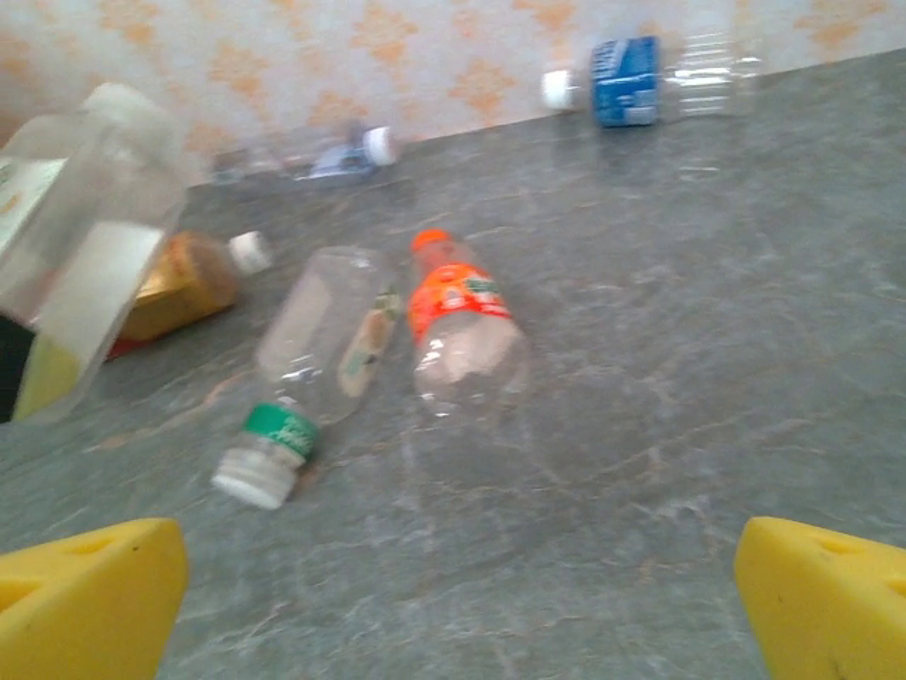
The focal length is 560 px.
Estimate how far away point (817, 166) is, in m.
0.384
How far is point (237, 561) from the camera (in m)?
0.307
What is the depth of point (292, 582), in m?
0.292
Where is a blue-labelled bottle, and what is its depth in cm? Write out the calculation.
Position in the image: (633, 81)
Edges: (542, 92), (761, 68)
Apparent size = sqrt((761 - 542)**2 + (92 - 68)**2) = 220 px
Real size ~ 16.4 cm
Depth = focal length * real size / apparent size = 560 * 16.4 / 220 = 41.7 cm
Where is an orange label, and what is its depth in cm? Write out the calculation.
Position in the image: (450, 289)
Edges: (410, 309), (496, 286)
Apparent size = sqrt((496 - 410)**2 + (309 - 286)**2) = 89 px
Real size ~ 5.4 cm
Depth = focal length * real size / apparent size = 560 * 5.4 / 89 = 34.0 cm
